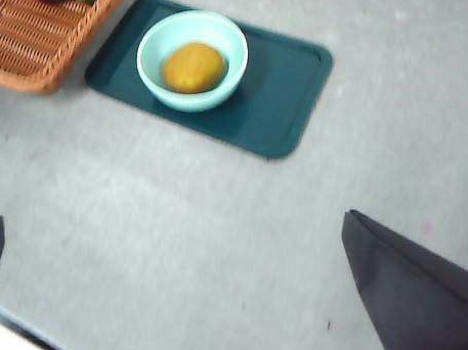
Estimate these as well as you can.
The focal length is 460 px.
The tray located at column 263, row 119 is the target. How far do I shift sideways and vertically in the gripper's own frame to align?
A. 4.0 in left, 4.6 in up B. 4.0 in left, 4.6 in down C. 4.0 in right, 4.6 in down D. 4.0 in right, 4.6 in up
C

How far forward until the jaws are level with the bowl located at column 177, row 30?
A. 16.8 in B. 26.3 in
A

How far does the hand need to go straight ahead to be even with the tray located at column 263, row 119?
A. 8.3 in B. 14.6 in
B

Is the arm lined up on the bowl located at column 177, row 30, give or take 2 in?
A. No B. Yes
B

